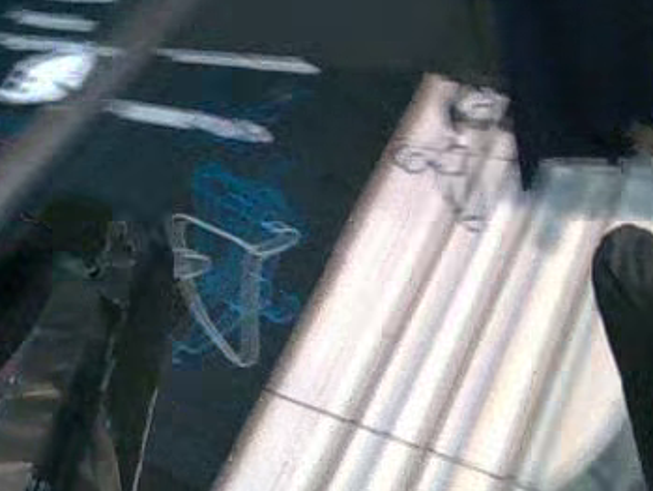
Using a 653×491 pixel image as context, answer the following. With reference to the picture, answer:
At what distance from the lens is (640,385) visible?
0.300 feet

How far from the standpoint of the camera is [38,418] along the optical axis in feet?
0.226

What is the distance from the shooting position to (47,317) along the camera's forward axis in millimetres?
79

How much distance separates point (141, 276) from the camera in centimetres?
8.9

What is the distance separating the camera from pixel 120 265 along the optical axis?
8.8 cm

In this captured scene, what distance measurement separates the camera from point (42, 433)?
0.222 ft

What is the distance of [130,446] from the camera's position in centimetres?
8.1

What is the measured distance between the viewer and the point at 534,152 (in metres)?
1.133

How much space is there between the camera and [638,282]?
0.308 ft
